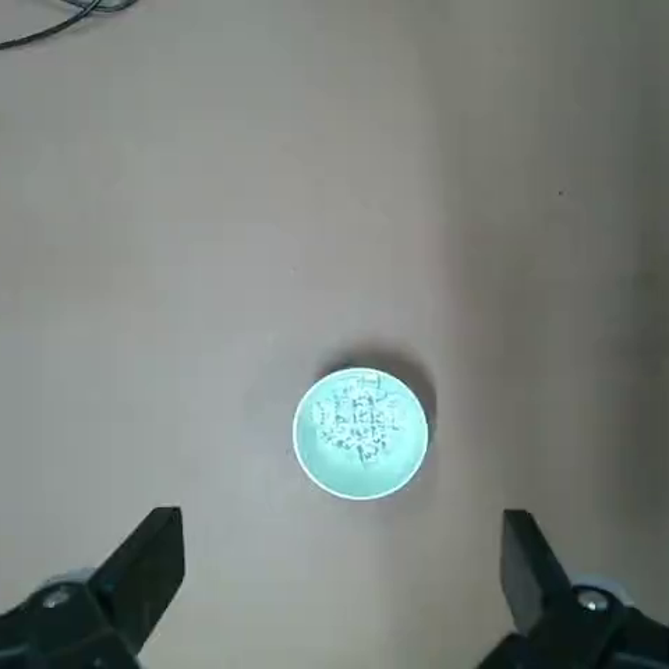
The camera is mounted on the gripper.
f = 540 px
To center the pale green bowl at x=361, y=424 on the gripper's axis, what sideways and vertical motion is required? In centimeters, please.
1.3 centimeters left, 9.1 centimeters down.

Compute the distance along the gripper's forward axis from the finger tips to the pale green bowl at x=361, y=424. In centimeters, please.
41.8 centimeters forward.

